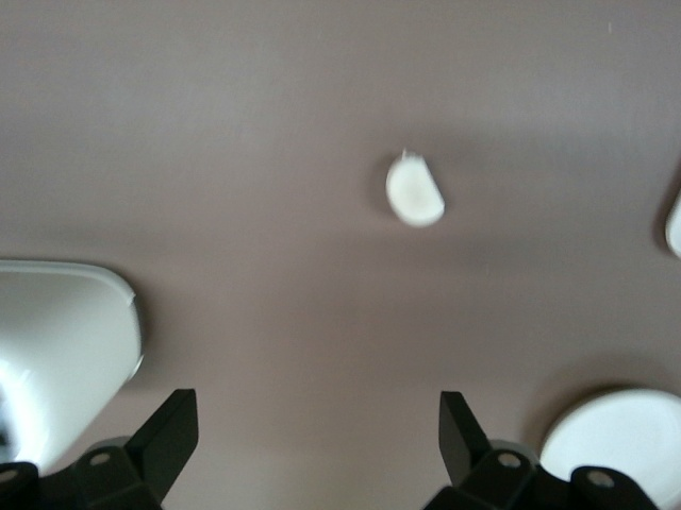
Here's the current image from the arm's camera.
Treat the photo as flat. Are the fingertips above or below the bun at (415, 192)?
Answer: below
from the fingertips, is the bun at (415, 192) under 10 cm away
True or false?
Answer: false
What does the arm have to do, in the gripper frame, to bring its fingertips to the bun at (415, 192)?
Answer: right: 7.5 cm, up: 10.4 cm, forward: 21.9 cm
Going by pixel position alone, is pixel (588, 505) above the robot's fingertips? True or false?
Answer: false
